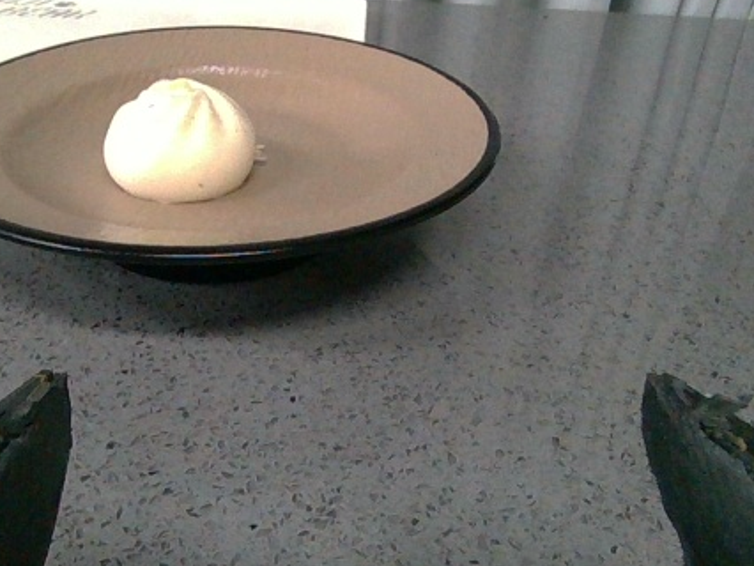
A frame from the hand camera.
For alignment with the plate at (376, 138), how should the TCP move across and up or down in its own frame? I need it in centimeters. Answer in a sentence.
Shift 3.1 cm right and 4.6 cm down.
